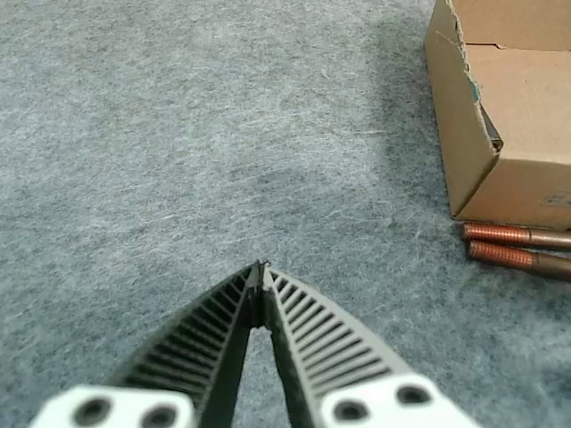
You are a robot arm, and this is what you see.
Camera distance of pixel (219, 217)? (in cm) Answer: Approx. 21.1 centimeters.
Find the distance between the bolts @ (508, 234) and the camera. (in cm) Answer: Approx. 19.5 centimeters.
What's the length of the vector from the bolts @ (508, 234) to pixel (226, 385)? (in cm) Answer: Approx. 16.2 centimeters.
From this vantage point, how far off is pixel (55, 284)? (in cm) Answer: Approx. 19.2 centimeters.
